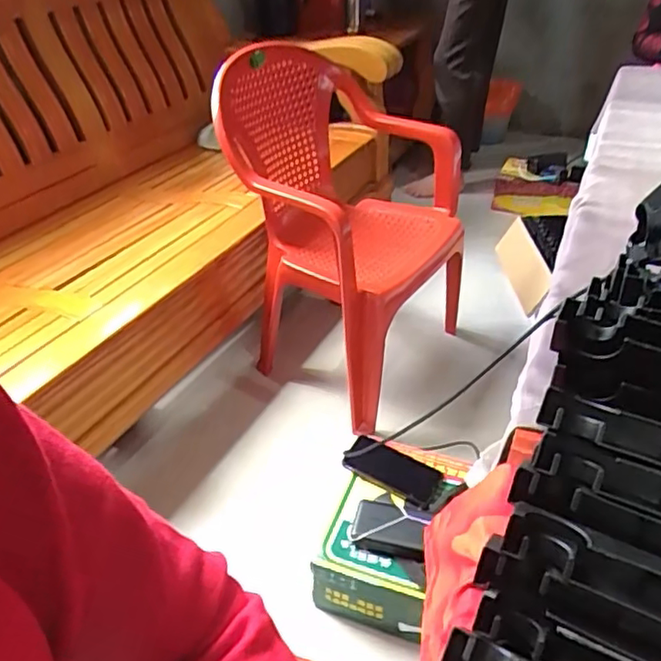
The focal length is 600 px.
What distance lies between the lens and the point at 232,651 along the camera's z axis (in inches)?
12.08

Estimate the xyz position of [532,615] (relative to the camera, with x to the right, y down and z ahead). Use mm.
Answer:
(115, 163, 344)

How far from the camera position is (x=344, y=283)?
119.6 centimetres

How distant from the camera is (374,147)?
2080mm

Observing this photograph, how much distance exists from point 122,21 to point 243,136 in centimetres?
88.6

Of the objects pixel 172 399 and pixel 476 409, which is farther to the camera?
pixel 172 399

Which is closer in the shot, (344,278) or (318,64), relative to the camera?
(344,278)

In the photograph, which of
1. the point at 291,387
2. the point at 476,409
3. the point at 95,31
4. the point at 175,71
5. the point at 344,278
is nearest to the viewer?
the point at 344,278

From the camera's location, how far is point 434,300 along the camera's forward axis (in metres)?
1.584

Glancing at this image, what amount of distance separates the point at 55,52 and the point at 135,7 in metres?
0.386

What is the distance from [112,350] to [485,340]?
948mm

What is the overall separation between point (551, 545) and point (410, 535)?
62.0cm

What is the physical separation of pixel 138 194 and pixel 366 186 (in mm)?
847

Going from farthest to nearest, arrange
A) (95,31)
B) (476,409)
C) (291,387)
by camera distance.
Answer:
(95,31), (291,387), (476,409)

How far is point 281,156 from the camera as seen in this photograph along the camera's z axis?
1.411 m

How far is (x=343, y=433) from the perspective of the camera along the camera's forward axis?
135.5 centimetres

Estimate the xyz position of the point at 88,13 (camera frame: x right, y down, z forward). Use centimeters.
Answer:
(-67.5, -88.3, 168.1)

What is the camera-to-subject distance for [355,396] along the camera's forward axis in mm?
1349

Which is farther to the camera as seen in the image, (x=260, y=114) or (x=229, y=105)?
(x=260, y=114)

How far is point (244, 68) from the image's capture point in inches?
51.12

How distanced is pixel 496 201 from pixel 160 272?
1.438 metres

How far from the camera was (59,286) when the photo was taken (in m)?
1.301

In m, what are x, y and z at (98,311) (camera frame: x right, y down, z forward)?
(-0.467, -0.038, 1.218)
